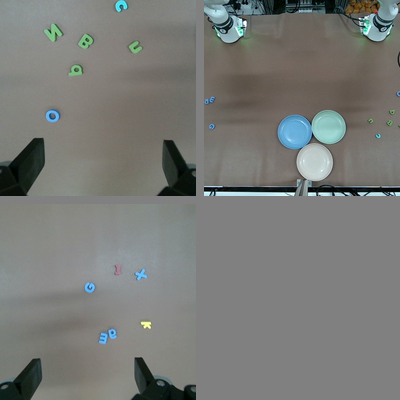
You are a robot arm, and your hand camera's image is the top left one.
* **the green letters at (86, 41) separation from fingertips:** 33.0 centimetres
